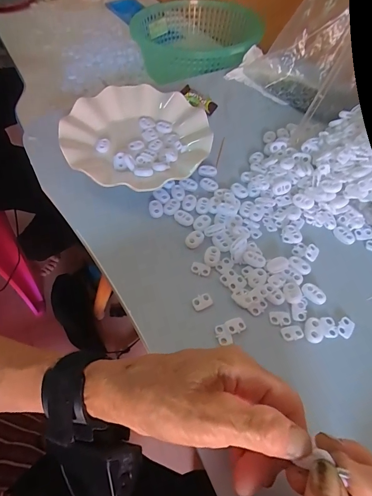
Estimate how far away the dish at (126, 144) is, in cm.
39.6
